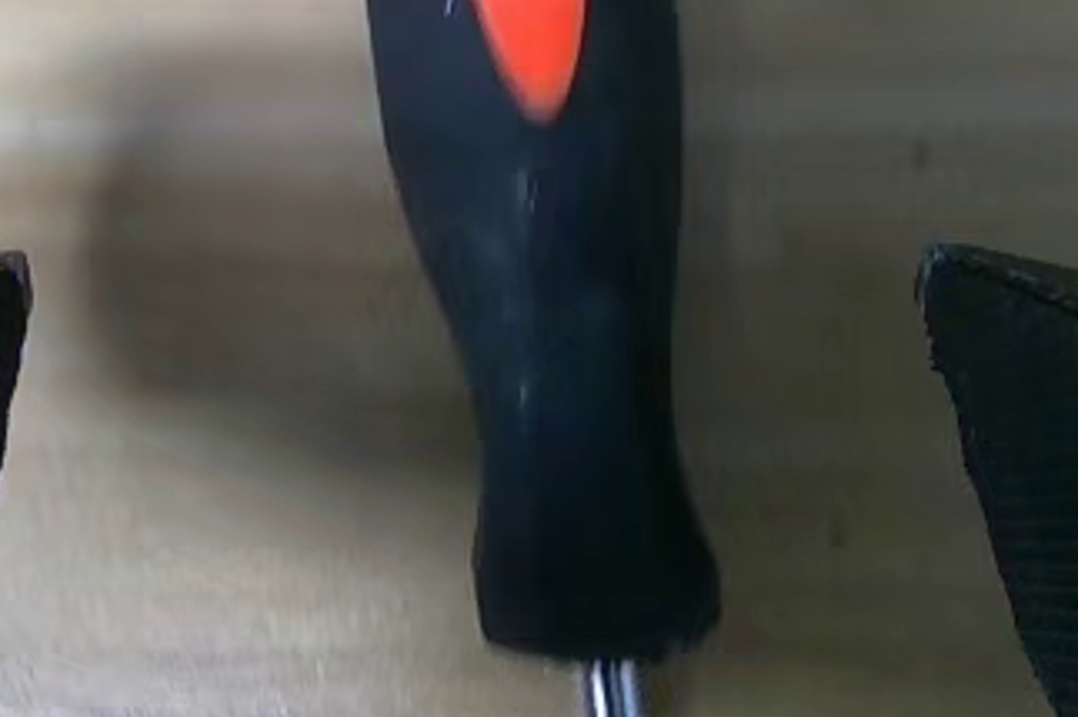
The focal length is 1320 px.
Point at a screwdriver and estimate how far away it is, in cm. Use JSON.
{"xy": [525, 71], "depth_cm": 10.0}
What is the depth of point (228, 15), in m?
0.12
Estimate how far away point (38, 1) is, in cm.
12.2
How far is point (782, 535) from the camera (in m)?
0.11
